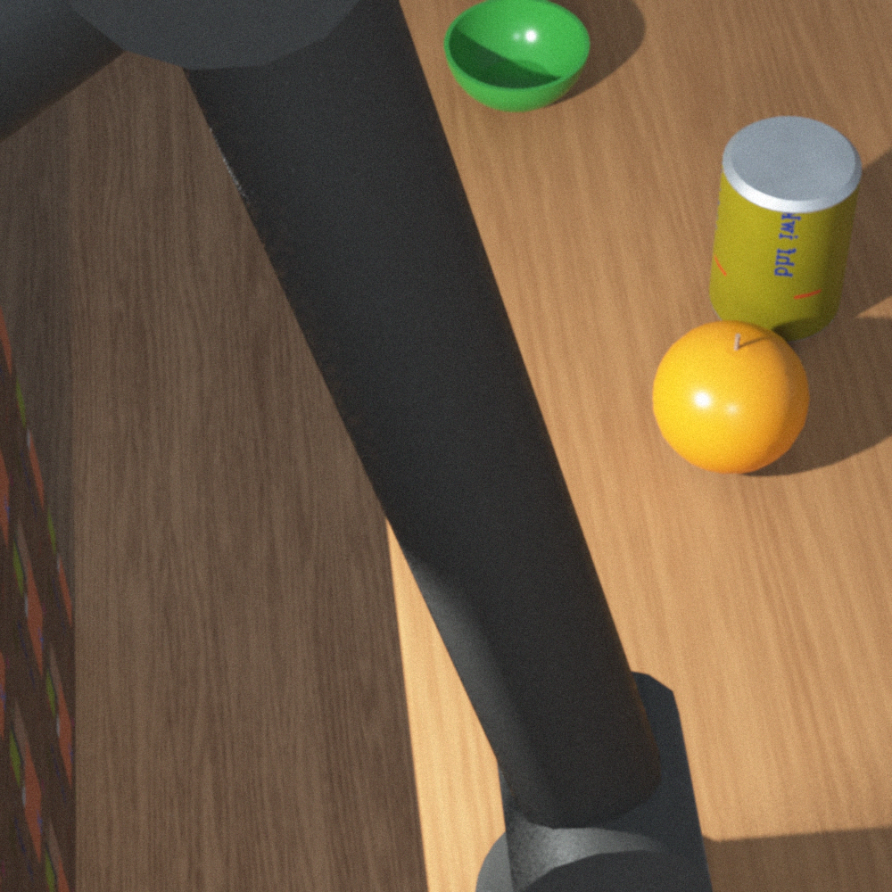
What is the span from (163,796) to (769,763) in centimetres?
112.7

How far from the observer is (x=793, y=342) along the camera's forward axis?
4.229 feet

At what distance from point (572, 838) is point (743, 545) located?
1.033ft

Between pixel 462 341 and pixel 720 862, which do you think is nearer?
pixel 462 341

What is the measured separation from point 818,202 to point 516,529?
49.1 centimetres

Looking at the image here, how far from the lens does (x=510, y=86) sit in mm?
1429

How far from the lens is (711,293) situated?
1304mm

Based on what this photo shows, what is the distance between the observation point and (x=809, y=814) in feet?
3.609

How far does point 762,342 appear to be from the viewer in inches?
47.06

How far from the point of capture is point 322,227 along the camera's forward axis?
2.155 ft

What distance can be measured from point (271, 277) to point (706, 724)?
1516mm

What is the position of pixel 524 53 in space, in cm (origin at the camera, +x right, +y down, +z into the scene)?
(4.9, -24.6, 144.6)

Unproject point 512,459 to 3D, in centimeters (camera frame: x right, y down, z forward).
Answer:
(2.2, 0.5, 75.6)

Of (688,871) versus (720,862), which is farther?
(720,862)

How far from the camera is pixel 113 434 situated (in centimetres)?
243.5

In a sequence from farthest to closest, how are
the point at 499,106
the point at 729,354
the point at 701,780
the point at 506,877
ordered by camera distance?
the point at 499,106 → the point at 729,354 → the point at 701,780 → the point at 506,877

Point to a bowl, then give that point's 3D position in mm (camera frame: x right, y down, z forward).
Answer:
[516,53], at (44, -246, 1446)

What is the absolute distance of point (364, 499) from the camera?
237.4cm
